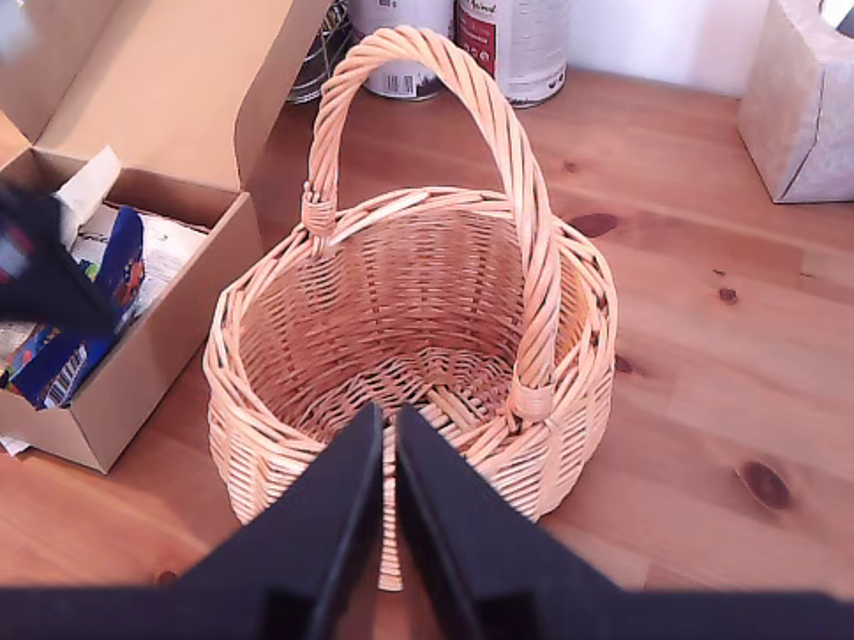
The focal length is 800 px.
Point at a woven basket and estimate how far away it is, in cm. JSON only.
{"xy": [419, 311], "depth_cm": 51.7}
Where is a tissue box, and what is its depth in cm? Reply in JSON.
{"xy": [831, 99], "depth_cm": 55.3}
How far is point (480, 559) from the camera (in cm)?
8.3
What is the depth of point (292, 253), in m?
0.436
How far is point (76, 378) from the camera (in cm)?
45.3
